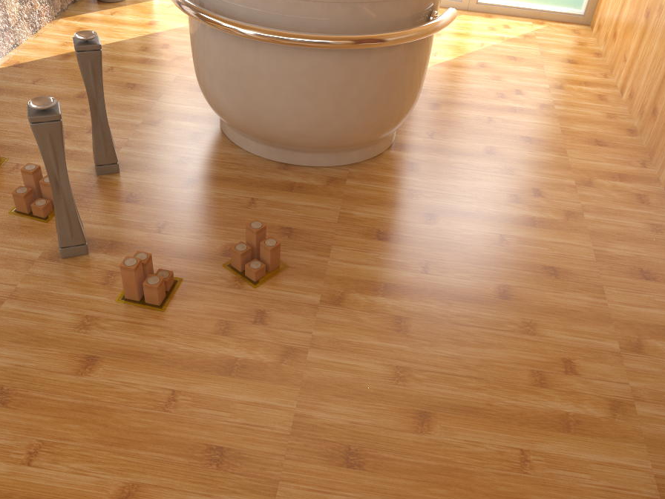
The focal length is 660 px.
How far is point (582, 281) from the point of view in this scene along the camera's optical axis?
203 cm

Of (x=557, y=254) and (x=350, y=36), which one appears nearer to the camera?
(x=350, y=36)

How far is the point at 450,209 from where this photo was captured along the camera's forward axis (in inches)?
89.3

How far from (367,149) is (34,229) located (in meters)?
1.18

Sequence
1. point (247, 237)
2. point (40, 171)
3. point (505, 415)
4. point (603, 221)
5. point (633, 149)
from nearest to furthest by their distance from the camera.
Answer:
point (505, 415)
point (247, 237)
point (40, 171)
point (603, 221)
point (633, 149)

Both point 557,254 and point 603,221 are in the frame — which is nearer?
point 557,254

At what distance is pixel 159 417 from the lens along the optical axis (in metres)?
1.51

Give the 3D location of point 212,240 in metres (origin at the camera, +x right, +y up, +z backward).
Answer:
(-0.37, 0.03, -2.03)

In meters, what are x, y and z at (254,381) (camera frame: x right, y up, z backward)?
(-0.19, -0.33, -1.62)

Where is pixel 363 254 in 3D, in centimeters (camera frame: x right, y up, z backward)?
(10, -2, -204)

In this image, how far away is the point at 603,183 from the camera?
2479 mm

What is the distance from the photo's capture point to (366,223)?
217 cm

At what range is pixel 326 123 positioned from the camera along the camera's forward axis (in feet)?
7.08

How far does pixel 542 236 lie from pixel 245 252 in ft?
3.24

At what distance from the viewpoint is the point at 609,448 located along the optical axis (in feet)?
5.11

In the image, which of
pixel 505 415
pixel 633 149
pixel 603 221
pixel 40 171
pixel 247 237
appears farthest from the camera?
pixel 633 149

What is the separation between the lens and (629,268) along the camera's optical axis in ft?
6.87

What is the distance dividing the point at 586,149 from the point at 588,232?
1.92 ft

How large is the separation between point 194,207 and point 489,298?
979mm

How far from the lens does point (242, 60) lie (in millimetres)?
2049

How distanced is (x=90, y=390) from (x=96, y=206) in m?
0.76

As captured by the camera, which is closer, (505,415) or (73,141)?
(505,415)

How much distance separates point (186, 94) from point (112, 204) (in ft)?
2.68
